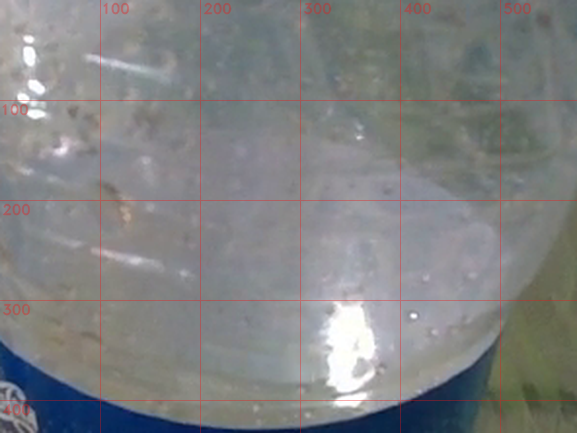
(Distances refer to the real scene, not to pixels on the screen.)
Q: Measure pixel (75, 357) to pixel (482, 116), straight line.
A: 4.4 centimetres.
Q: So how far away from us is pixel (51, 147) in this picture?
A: 6.7 centimetres.
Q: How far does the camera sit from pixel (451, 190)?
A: 7.2 centimetres.
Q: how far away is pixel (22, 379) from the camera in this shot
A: 6.2 centimetres.
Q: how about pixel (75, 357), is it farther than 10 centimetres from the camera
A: No.
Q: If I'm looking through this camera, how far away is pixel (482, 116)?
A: 7.5 centimetres.
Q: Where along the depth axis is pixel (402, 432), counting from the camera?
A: 6.3 centimetres.
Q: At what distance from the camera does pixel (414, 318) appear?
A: 6.6 centimetres.
